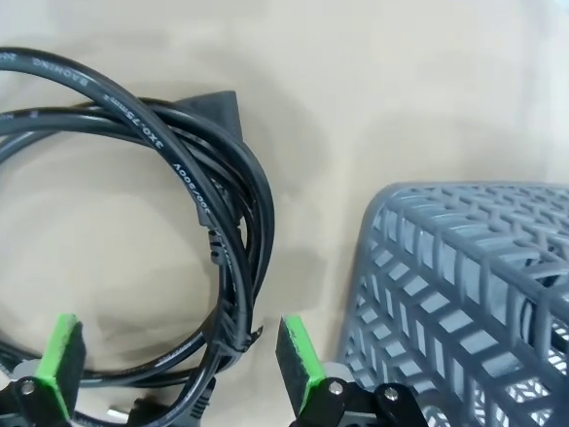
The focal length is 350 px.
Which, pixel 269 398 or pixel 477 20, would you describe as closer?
pixel 477 20

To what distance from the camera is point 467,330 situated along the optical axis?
10.1 centimetres

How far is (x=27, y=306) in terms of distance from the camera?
124 millimetres

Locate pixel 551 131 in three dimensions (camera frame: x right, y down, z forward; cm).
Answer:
(17.5, -5.6, 18.1)

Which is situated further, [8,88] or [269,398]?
[269,398]

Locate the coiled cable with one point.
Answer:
(224, 267)

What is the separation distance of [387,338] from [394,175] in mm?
72

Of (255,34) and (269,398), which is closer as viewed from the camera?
(255,34)

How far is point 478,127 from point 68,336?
0.198m

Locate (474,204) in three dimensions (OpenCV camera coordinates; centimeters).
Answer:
(8.1, -0.4, 13.6)

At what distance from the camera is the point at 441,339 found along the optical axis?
0.112m

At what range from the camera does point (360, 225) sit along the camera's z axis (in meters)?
0.153

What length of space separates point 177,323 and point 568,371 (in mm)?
147

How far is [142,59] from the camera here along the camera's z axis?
105 mm

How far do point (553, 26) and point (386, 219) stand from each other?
181mm

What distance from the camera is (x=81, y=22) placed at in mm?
93

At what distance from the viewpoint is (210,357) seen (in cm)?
13.4

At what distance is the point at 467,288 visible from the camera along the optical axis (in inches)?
4.04
